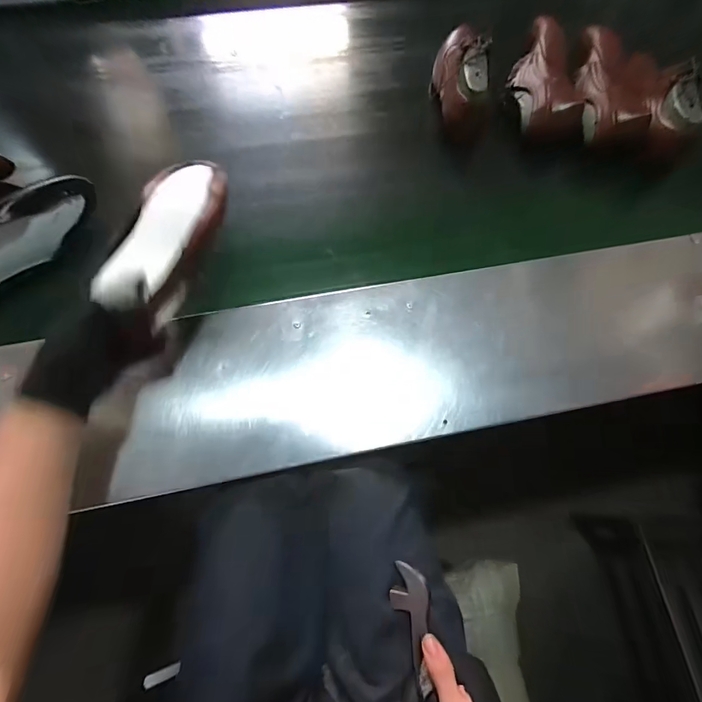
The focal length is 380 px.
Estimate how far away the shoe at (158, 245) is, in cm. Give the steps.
Edges: (201, 160), (126, 309)
True size parallel to the image plane ≈ 19.8 cm
Apparent size = √((201 − 126)² + (309 − 160)²) = 167 px
Distance = focal length × true size ÷ apparent size = 380 × 19.8 ÷ 167 = 45.1 cm
